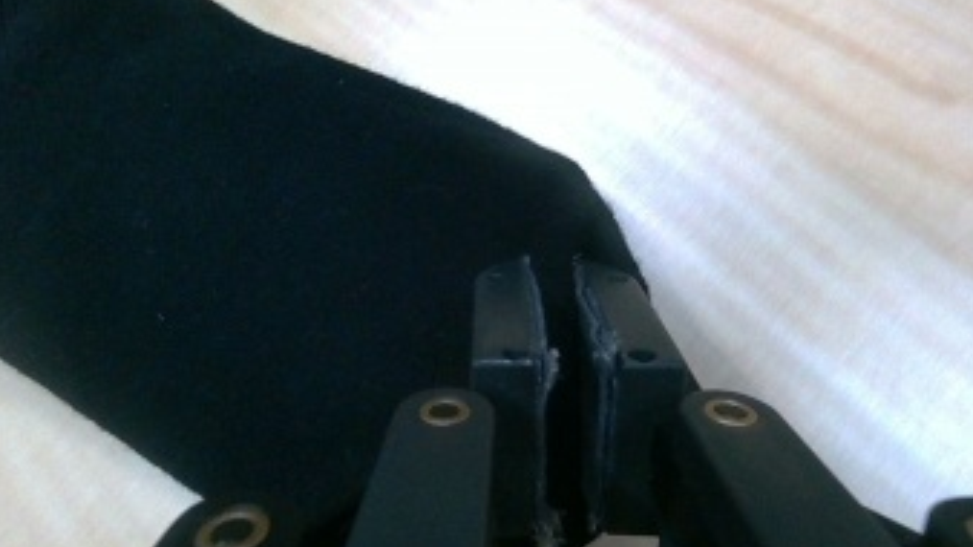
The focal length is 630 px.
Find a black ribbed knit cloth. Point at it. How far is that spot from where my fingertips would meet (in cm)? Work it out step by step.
Where the fingertips would meet: at (537, 323), depth ~ 11.2 cm
Black ribbed knit cloth: at (194, 217), depth ~ 11.7 cm
Forward = object depth - fingertip depth = 11.7 - 11.2 = 0.5 cm
Right of the fingertips ~ -6.4 cm
Down from the fingertips ~ -2.0 cm
Total distance = sqrt(forward**2 + right**2 + down**2) = sqrt(0.5**2 + (-6.4)**2 + (-2.0)**2) = 6.7 cm
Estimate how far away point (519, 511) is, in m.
0.077
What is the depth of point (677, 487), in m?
0.069
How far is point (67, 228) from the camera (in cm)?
11.9
